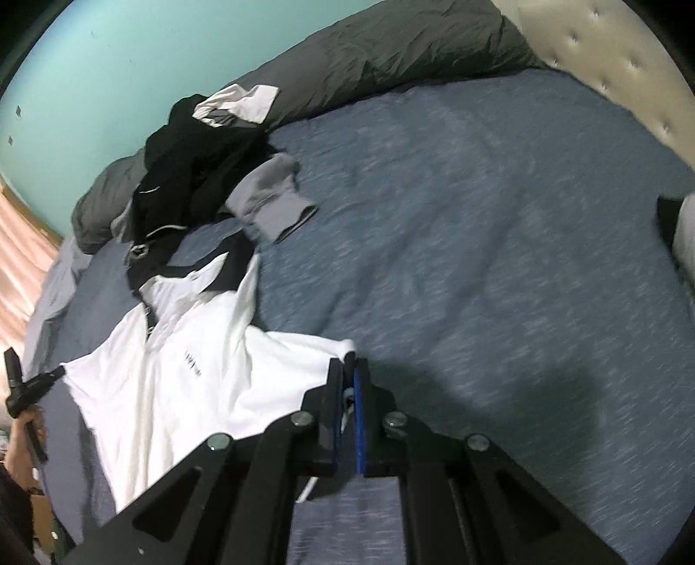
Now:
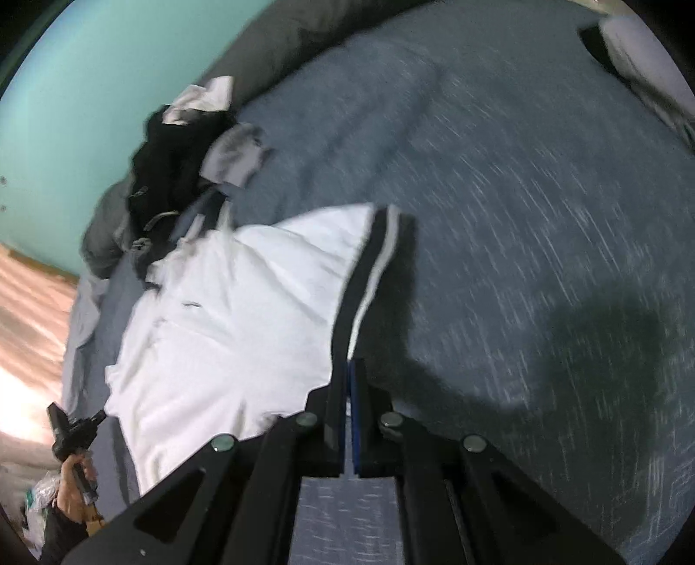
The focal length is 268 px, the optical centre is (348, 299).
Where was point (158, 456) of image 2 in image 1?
hidden
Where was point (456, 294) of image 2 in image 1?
hidden
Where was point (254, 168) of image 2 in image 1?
[293, 224]
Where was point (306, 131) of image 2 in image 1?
[361, 202]
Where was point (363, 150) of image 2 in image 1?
[435, 271]
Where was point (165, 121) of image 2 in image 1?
[196, 114]
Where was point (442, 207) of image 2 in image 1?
[506, 380]
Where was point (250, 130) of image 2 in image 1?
[290, 166]
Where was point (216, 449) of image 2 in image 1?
on the gripper
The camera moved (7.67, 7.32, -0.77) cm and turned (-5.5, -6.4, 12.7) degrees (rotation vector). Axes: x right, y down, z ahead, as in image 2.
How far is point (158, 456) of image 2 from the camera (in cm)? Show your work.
In image 1: hidden, so can't triangulate
Estimated depth ≈ 23.1 cm
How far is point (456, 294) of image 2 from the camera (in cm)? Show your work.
In image 1: hidden, so can't triangulate
Estimated depth ≈ 13.5 cm
